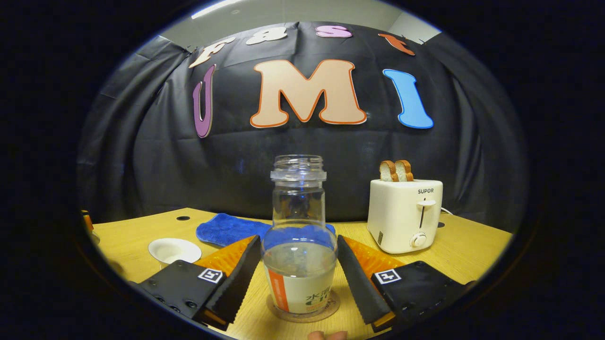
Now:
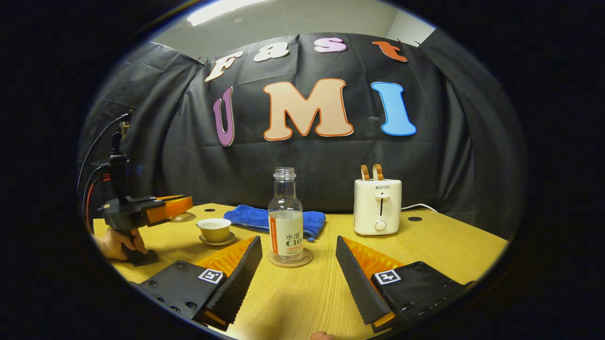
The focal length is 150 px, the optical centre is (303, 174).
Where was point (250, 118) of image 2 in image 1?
[234, 102]
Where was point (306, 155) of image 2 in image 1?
[305, 147]
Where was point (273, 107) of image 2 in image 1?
[264, 87]
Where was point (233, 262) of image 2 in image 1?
on the gripper
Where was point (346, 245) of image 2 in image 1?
on the gripper
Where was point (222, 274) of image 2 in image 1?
on the gripper
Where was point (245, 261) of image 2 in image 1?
on the gripper
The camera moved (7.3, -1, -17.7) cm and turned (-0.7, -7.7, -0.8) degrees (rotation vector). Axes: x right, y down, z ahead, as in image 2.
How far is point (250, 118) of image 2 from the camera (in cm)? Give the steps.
In image 1: (234, 102)
Lens distortion: too large to triangulate
Depth by eye ≈ 67.8 cm
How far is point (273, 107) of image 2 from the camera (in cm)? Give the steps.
In image 1: (264, 87)
Lens distortion: too large to triangulate
Depth by eye ≈ 65.8 cm
